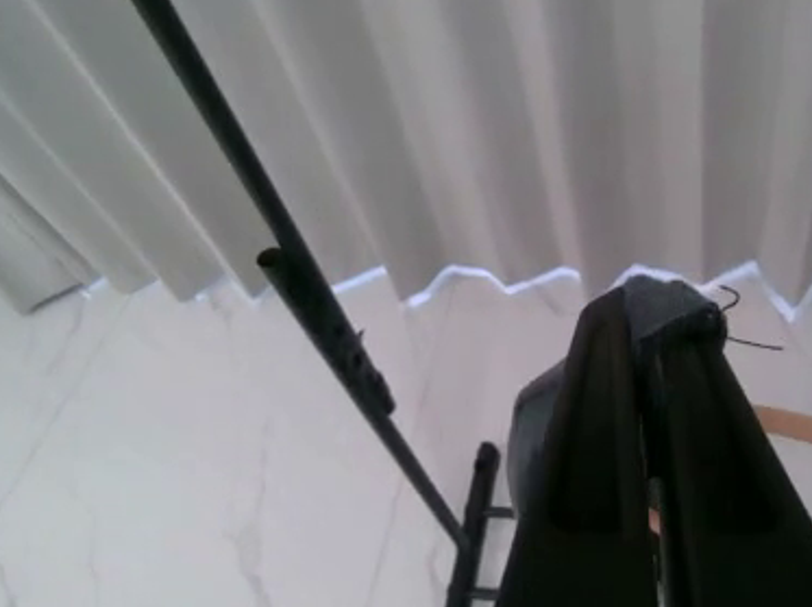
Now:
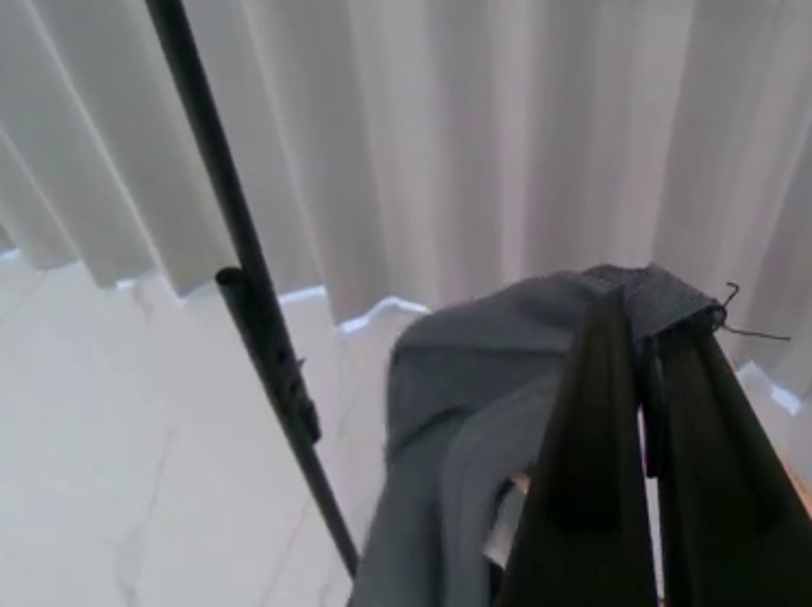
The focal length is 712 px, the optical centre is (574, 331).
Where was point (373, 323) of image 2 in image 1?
[438, 293]
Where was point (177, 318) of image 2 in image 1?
[254, 320]
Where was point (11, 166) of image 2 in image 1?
[79, 200]
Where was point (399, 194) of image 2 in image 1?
[439, 160]
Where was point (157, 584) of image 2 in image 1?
[278, 568]
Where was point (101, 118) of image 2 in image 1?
[146, 137]
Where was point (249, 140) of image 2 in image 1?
[285, 132]
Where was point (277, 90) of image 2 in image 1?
[301, 76]
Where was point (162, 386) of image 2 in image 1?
[251, 385]
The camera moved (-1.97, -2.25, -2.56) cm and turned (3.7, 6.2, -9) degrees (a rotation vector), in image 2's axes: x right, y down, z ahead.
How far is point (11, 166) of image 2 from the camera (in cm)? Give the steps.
Match in image 1: (79, 200)
Lens distortion: too large to triangulate
Estimated depth ≈ 135.4 cm
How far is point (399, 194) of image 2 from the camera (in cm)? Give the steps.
Match in image 1: (439, 160)
Lens distortion: small
Corrected for the turn = (439, 160) rotated by (-3.7, -6.2, 9) degrees = (386, 179)
Disparity in y = 179 - 194 = -15 px
Pixels from centre = 179 - 331 = -152 px
Depth = (focal length × move down - pixels from centre × move ahead) / disparity = (712 × (-2.25) - (-152) × (-2.56)) / (-15) = (-1602 - 389.12) / (-15) = -1991.12 / (-15) = 132.7 cm
